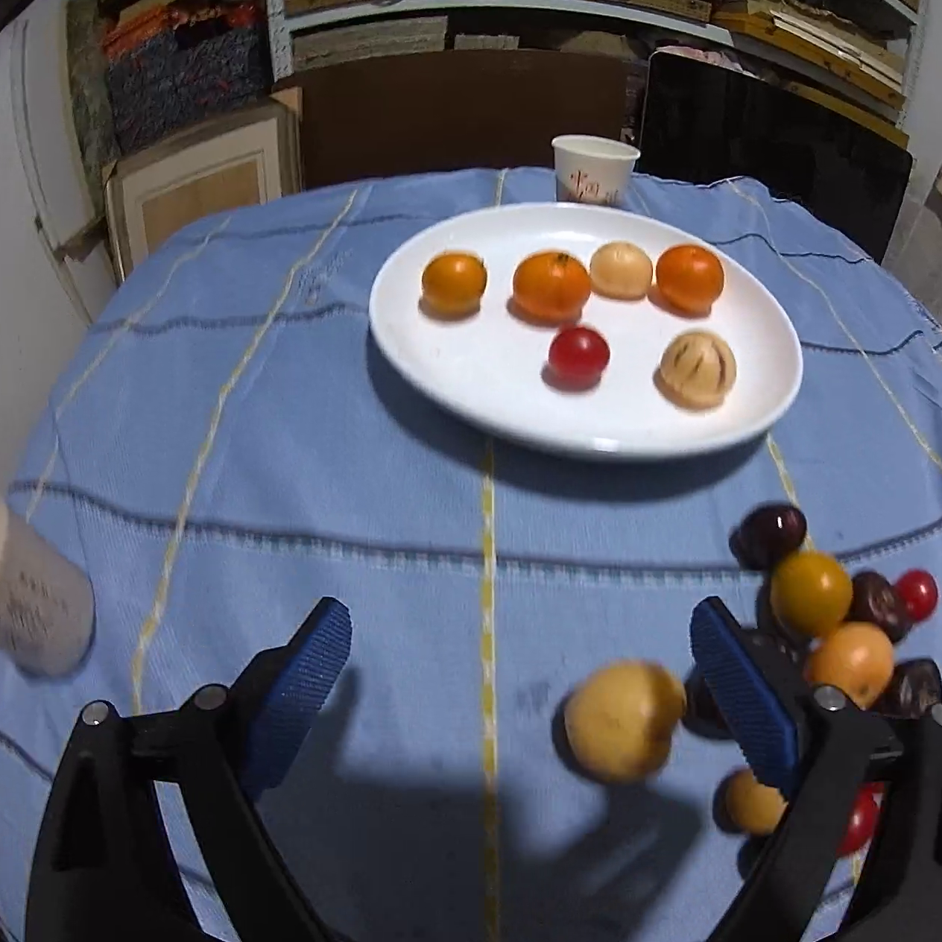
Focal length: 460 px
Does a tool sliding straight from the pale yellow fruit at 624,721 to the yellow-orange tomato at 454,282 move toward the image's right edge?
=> No.
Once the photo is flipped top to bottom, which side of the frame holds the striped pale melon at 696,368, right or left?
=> Right.
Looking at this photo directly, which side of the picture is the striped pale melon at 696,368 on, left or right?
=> Right.
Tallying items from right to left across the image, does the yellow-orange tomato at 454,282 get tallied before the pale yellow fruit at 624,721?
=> No.
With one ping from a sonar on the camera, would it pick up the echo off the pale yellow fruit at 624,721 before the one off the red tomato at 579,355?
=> Yes.
